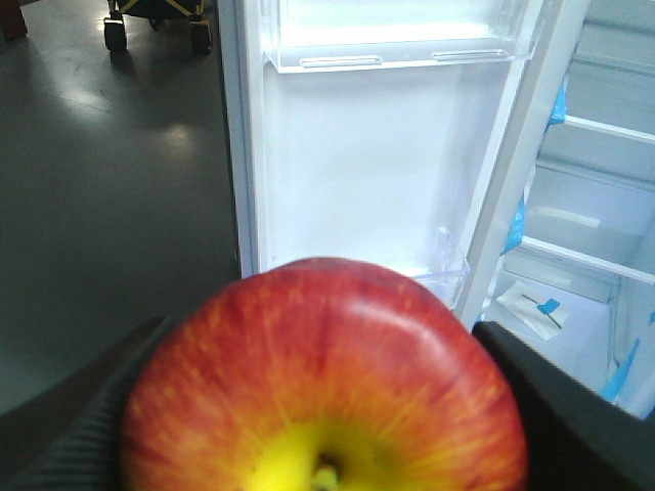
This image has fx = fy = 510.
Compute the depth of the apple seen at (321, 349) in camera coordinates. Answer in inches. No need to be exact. 3 in.
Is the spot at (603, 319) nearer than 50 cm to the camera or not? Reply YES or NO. NO.
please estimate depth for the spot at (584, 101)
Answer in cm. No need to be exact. 108 cm.
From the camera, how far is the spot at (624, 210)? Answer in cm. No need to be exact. 118 cm.
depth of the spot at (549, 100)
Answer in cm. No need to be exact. 76 cm.
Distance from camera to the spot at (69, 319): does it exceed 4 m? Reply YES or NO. NO.
